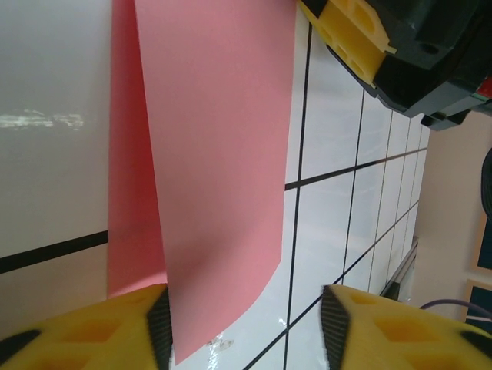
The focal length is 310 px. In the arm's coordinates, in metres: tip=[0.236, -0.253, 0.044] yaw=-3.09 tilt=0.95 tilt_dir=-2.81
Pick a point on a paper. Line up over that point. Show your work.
Paper: at (214, 155)
Spot straight below the gripper: (174, 264)
Gap right in the image ≈ 0.023 m
Gap up in the image ≈ 0.039 m
Image right, in the arm's axes = (cos(yaw), sin(yaw)) = (cos(-3.09), sin(-3.09)) = (-0.999, -0.052)
Image up, in the arm's axes = (-sin(yaw), cos(yaw)) = (0.052, -0.999)
Move = gap right × image right + gap up × image up = 0.023 × (-0.999, -0.052) + 0.039 × (0.052, -0.999) = (-0.021, -0.040) m
New position = tip + move = (0.236, -0.253) + (-0.021, -0.040) = (0.215, -0.293) m
Length of the move = √((-0.021)² + (-0.040)²) = 0.045 m
Lined up to begin with (within 0.02 m)? 0.045 ≥ 0.02, so no
